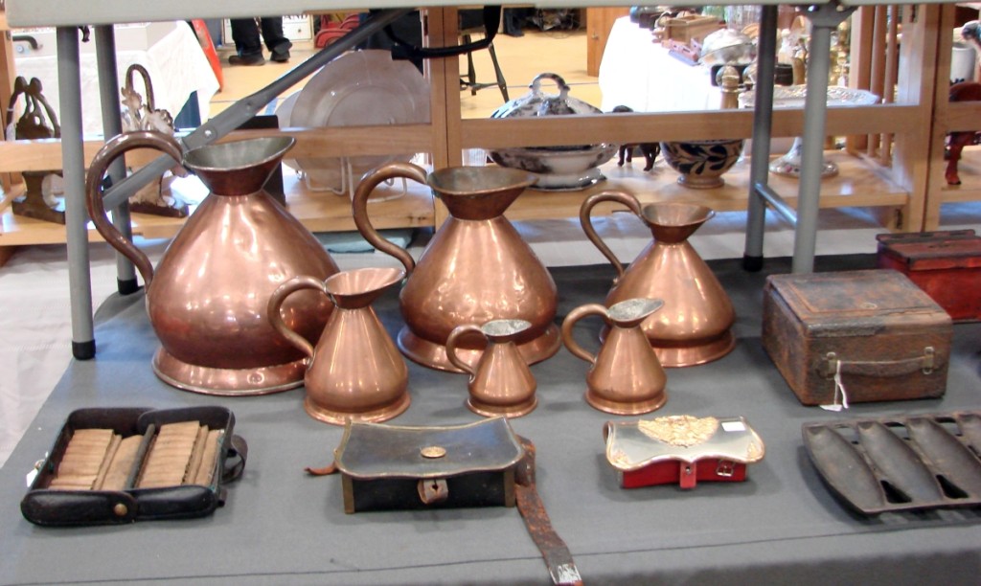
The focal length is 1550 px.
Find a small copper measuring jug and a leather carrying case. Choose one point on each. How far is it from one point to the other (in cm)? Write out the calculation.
Small copper measuring jug: at (671, 281), depth: about 183.5 cm
Leather carrying case: at (130, 493), depth: about 155.4 cm
Offset in the image plane: about 61.4 cm
Depth offset = 183.5 - 155.4 = 28.1 cm
Total distance = sqrt(offset in the image plane^2 + depth offset^2) = sqrt(61.4^2 + 28.1^2) = 67.5 cm
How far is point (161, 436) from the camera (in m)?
1.69
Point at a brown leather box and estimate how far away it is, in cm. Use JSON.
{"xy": [855, 336], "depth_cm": 173.6}
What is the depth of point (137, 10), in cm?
172.3
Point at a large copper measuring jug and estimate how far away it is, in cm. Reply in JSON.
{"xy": [223, 270], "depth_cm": 177.4}
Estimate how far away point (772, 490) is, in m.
1.59
